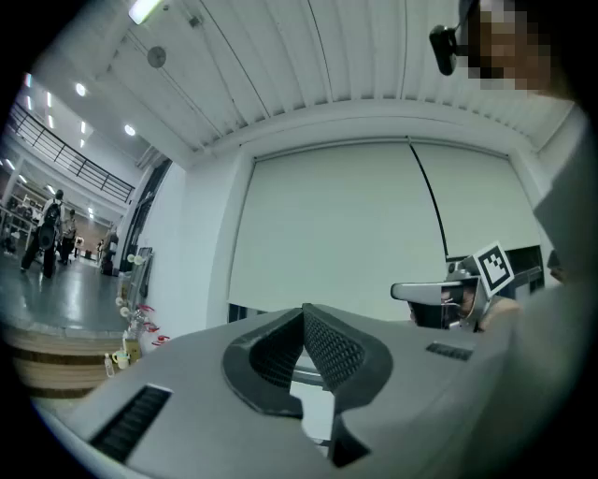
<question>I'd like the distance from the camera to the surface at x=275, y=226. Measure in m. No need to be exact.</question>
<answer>It's roughly 1.12 m from the lens.</answer>
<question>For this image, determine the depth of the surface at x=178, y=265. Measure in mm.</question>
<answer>It's 1113 mm away.</answer>
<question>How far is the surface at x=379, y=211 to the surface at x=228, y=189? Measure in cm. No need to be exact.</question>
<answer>Just about 125 cm.</answer>
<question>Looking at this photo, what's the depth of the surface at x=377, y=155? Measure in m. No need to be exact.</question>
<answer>Roughly 1.02 m.</answer>
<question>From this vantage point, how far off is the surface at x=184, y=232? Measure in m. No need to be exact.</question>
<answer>The camera is 1.21 m from the surface at x=184, y=232.</answer>
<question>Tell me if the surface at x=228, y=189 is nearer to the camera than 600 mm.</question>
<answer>no</answer>
